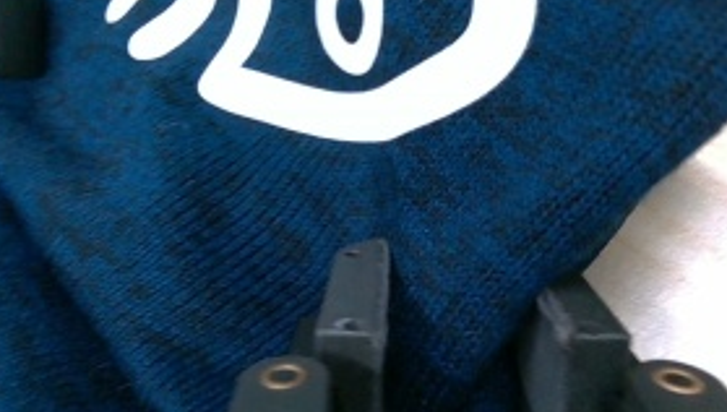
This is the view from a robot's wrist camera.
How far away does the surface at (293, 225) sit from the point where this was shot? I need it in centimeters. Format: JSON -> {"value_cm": 11}
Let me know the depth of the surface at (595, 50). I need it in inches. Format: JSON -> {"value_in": 3}
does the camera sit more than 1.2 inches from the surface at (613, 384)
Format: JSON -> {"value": true}
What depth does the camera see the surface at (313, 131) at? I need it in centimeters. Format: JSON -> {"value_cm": 12}
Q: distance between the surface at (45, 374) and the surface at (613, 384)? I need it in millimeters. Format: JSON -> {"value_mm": 95}
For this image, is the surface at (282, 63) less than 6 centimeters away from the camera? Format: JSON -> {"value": false}
